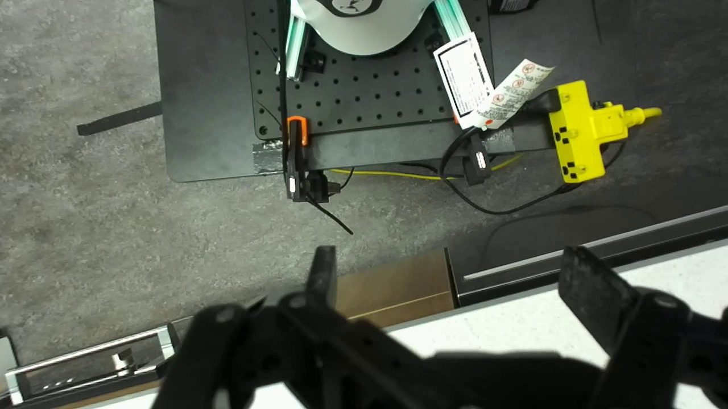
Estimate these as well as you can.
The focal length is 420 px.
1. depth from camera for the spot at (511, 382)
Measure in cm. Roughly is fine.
9 centimeters.
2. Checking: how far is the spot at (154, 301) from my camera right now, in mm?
1503 millimeters.
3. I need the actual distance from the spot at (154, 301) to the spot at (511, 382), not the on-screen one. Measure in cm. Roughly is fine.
165 centimeters.
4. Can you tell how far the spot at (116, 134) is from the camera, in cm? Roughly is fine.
153 centimeters.
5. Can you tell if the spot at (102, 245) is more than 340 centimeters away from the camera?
No.
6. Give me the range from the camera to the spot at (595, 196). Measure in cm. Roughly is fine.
120 centimeters.
